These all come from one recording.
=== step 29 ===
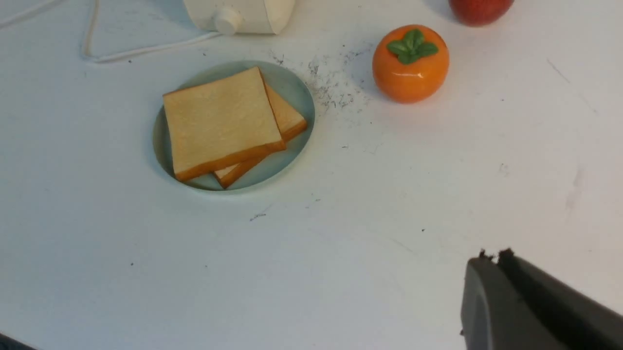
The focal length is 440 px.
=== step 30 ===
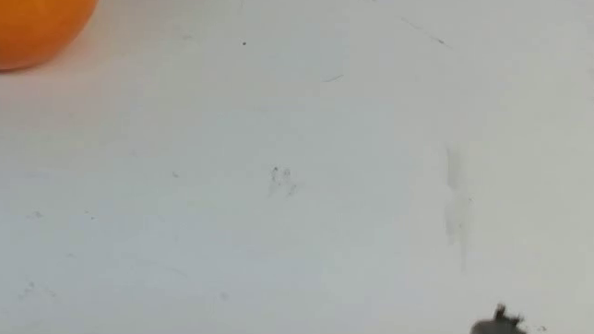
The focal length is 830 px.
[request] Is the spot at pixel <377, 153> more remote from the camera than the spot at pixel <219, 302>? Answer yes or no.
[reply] yes
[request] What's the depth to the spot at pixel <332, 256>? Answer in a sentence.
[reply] It's 29.2 cm away.
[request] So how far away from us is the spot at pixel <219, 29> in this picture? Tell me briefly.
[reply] 39.3 cm, roughly.
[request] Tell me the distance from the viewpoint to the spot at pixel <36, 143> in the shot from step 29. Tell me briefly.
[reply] About 54.8 cm from the camera.
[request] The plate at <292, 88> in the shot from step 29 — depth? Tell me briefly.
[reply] Around 53.4 cm.
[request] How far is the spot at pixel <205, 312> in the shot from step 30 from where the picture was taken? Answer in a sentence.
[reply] Its depth is about 26.9 cm.
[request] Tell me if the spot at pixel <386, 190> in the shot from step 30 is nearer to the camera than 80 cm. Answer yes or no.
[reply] yes
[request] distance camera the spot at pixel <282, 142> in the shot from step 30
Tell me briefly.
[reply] Approximately 33.5 cm.
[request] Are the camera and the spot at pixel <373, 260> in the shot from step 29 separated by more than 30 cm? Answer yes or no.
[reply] yes
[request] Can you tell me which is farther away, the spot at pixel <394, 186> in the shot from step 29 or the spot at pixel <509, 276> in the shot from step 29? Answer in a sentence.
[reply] It's the spot at pixel <394, 186> in the shot from step 29.
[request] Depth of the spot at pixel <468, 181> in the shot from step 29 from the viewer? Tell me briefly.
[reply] Somewhere near 44.3 cm.
